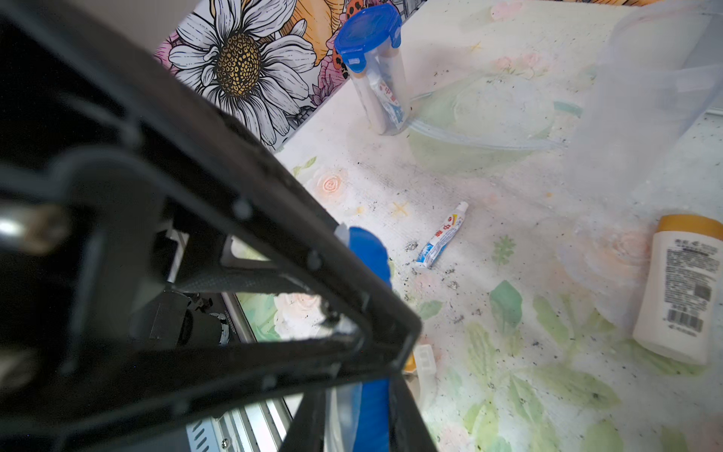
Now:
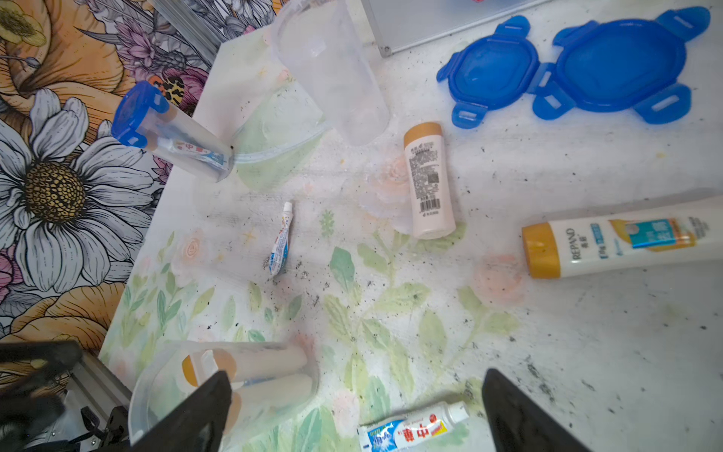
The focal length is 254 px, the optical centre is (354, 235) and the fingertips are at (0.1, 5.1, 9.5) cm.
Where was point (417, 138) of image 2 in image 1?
[692, 231]
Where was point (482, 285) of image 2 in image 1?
[703, 444]
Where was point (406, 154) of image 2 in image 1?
[662, 240]
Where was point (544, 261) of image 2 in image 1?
out of view
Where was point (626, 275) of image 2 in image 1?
out of view
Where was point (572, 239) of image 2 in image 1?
out of view
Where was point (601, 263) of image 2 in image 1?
out of view
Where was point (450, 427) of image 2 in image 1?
out of view
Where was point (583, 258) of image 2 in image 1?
out of view
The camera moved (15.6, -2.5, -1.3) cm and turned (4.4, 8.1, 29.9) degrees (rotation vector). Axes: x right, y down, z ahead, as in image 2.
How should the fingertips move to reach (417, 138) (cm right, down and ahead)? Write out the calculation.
In image 1: (692, 231)
Lens distortion: small
Corrected for the turn = (692, 231) rotated by (-4.4, -8.1, -29.9) degrees = (571, 116)
Parallax in x = 571 − 417 = 154 px
Pixels from centre = 571 − 354 = 217 px
Depth = (focal length × move right − pixels from centre × move ahead) / parallax = (254 × 15.6 − 217 × (-1.3)) / 154 = (3962.4 − (-282.1)) / 154 = 4244.5 / 154 = 27.6 cm
Right of the camera ≈ 6.9 cm
Down from the camera ≈ -9.9 cm
From the fingertips = (right, down, depth) − fingertips = (6.9, -9.9, 27.6) − (0.1, 5.1, 9.5) = (6.8, -15.0, 18.1) cm
Between the fingers? no
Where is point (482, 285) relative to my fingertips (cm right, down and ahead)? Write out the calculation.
In image 1: (703, 444)
Lens distortion: small, but non-square pixels can throw off triangulation
Estimated depth ≈ 23.2 cm
Right of the camera ≈ 11.7 cm
Down from the camera ≈ 4.3 cm
From the fingertips = (right, down, depth) − fingertips = (11.7, 4.3, 23.2) − (0.1, 5.1, 9.5) = (11.6, -0.8, 13.7) cm
Between the fingers? no
